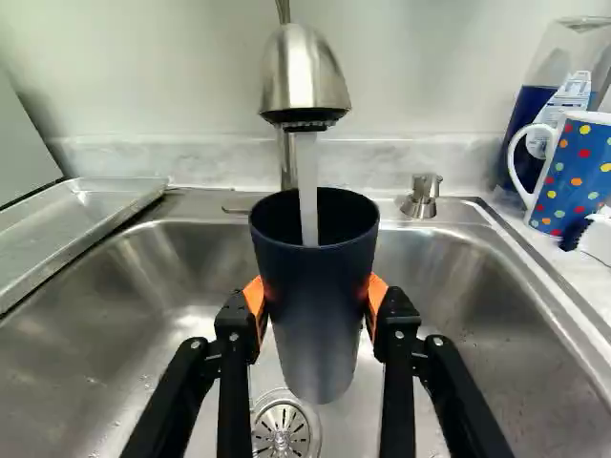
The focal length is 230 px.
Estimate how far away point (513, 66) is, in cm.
33.2
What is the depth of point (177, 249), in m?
0.39
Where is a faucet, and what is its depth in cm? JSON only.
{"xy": [304, 76], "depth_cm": 11.2}
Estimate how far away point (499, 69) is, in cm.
33.6
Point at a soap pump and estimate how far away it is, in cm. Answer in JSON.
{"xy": [421, 196], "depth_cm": 33.6}
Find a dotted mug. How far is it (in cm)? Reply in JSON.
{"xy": [573, 172], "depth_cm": 25.6}
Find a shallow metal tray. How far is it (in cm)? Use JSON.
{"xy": [72, 229], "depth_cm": 42.8}
